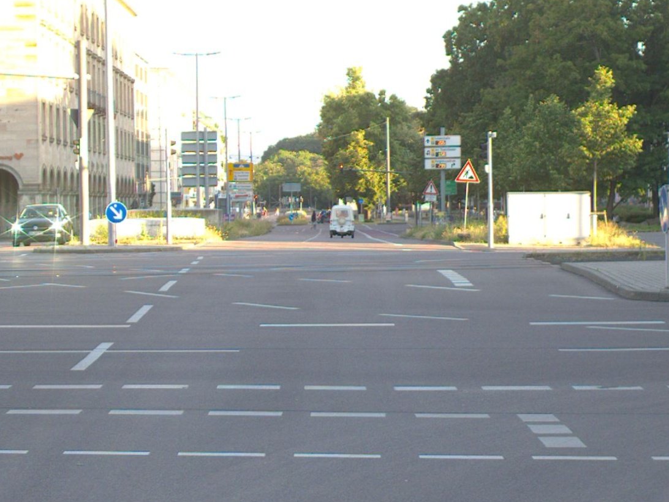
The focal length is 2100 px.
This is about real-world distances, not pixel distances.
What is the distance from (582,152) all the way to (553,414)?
197 ft

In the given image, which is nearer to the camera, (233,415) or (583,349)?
(233,415)

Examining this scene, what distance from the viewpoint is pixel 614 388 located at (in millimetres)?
16482

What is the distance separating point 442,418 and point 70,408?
105 inches

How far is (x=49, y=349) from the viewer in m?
19.9

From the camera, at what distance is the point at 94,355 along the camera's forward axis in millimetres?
19213

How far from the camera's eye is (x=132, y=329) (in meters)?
22.5

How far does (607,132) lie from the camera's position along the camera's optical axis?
72.4 m

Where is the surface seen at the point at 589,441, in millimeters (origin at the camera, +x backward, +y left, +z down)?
(-13211, -1598, 1191)

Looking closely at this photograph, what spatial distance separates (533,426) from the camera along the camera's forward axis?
552 inches

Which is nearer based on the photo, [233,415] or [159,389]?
[233,415]

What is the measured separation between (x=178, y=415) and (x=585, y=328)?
8.62m

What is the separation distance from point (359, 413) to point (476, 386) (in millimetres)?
2048

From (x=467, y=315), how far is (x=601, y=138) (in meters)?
49.1

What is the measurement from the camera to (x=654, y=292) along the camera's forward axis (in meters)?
26.5

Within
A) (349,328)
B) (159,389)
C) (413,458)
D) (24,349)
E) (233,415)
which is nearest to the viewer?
(413,458)

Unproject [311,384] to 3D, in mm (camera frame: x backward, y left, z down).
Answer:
(-16829, 183, 1059)

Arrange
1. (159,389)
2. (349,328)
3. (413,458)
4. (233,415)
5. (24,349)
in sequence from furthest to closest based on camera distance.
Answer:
(349,328)
(24,349)
(159,389)
(233,415)
(413,458)

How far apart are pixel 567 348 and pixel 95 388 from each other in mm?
5548

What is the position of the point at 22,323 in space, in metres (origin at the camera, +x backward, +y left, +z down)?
(-23.30, 3.47, 0.80)

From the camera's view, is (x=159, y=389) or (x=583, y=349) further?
(x=583, y=349)

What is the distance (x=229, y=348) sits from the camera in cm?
1998

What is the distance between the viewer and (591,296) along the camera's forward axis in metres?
27.1
